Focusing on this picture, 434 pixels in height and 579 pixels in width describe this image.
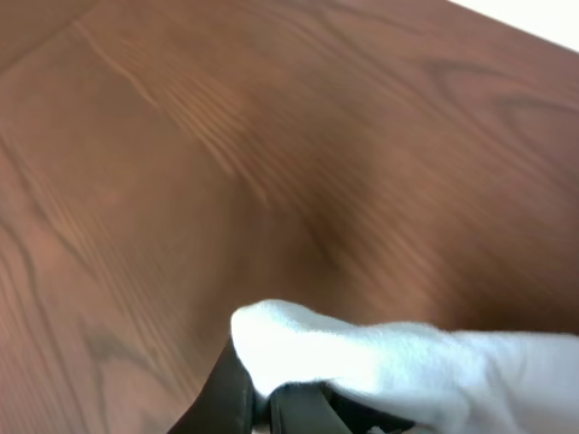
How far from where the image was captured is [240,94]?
48.6cm

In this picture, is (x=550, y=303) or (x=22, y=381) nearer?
(x=550, y=303)

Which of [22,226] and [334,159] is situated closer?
[334,159]

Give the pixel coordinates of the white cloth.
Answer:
[423,361]

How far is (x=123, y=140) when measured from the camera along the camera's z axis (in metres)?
0.48

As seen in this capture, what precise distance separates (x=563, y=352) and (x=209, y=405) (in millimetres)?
349

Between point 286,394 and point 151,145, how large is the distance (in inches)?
18.01

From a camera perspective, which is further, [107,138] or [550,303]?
[107,138]

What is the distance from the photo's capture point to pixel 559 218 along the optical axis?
1.183 ft

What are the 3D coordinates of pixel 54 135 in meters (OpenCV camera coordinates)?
(-0.320, -0.111, 0.509)

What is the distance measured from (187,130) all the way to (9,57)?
0.39 m

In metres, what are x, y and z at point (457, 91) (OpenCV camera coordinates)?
(0.182, -0.137, 0.437)

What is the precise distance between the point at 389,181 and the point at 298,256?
4.70 inches

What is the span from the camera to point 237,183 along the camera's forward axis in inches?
16.88

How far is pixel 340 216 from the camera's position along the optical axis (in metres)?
0.39

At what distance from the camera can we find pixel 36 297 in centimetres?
40.5

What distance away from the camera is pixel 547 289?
0.34m

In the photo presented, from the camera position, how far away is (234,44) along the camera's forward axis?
0.53m
